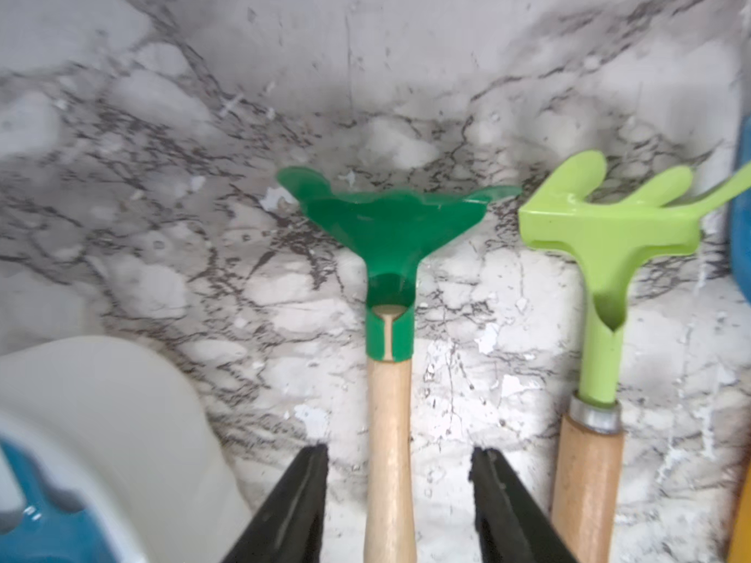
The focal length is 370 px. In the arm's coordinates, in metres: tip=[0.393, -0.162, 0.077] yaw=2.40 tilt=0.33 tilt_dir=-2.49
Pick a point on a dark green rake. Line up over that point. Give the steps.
Dark green rake: at (387, 230)
Spot straight below the gripper: (389, 383)
Gap right in the picture ≈ 0.000 m
Gap up in the picture ≈ 0.053 m
Picture right, in the arm's axes = (cos(yaw), sin(yaw)) = (cos(2.40), sin(2.40)) = (-0.737, 0.675)
Picture up, in the arm's axes = (-sin(yaw), cos(yaw)) = (-0.675, -0.737)
Move = gap right × picture right + gap up × picture up = 0.000 × (-0.737, 0.675) + 0.053 × (-0.675, -0.737) = (-0.036, -0.039) m
New position = tip + move = (0.393, -0.162) + (-0.036, -0.039) = (0.357, -0.201) m
Distance to move = √((-0.036)² + (-0.039)²) = 0.053 m
Lined up already (within 0.02 m)? 0.053 ≥ 0.02, so no
